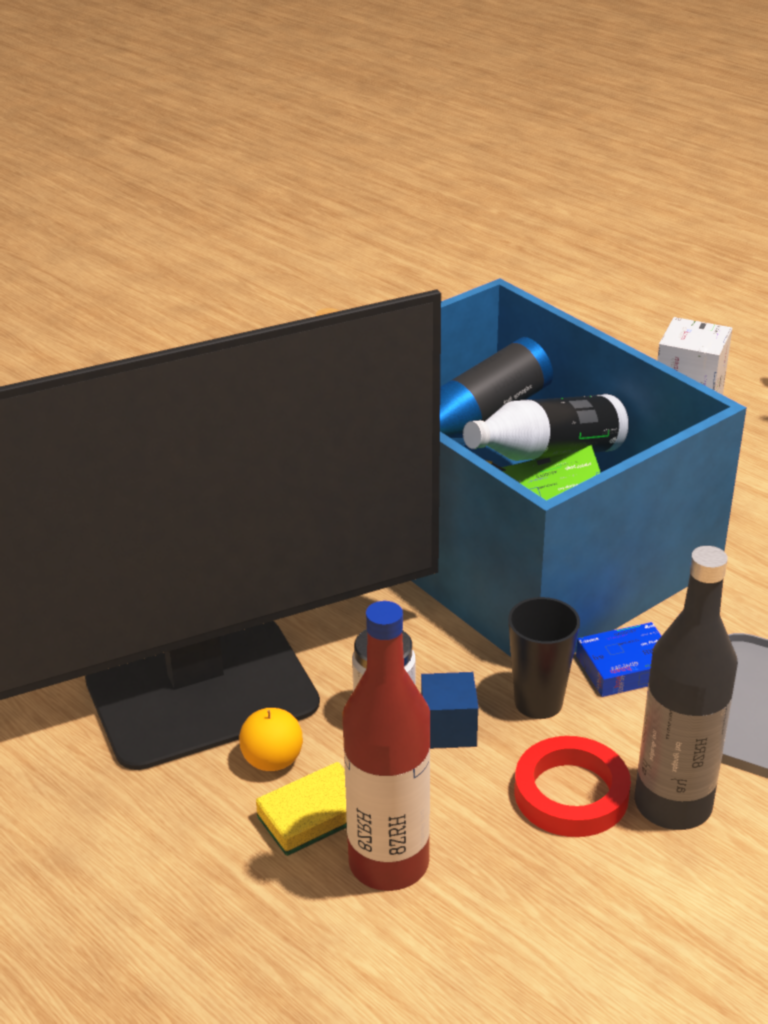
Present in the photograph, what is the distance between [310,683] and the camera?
1557 millimetres

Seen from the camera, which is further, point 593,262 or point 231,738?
point 593,262

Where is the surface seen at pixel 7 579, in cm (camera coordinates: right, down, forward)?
(-35.4, 6.3, 137.7)

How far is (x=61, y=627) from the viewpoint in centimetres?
143.3

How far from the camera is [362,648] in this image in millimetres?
1466

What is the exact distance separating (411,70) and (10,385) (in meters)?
2.044

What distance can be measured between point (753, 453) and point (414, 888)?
84.2cm

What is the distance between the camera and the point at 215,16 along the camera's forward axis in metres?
3.419

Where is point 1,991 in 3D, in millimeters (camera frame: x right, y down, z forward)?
(-330, 413, 1263)

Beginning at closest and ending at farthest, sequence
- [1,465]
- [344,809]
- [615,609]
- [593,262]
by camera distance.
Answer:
[1,465]
[344,809]
[615,609]
[593,262]

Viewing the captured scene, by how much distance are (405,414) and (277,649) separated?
0.314 m

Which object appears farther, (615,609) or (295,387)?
(615,609)

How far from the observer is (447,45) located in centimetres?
323.1

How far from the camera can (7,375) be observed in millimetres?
2105

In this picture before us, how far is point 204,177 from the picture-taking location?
8.746 feet

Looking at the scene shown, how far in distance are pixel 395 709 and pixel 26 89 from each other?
222.6 centimetres

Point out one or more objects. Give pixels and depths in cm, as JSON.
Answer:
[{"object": "block", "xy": [451, 709], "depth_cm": 146.0}]

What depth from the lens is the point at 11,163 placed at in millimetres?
2731
